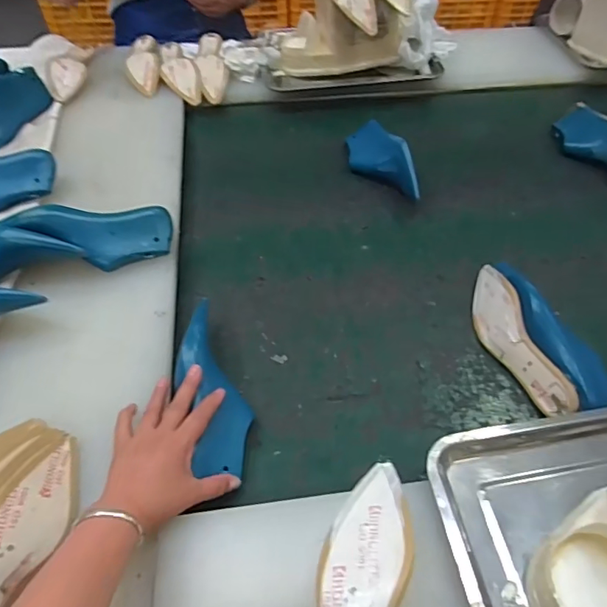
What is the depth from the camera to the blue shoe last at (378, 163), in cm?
90.0
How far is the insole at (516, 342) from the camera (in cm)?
68.3
